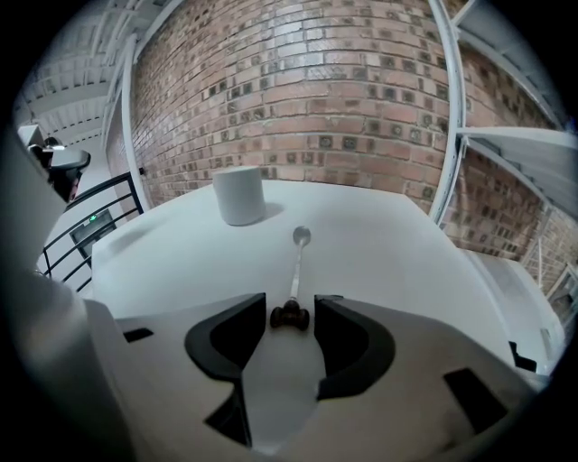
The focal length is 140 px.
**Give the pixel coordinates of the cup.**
240,194

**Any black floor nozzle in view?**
No.

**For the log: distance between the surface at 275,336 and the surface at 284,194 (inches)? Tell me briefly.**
approx 13.7 inches

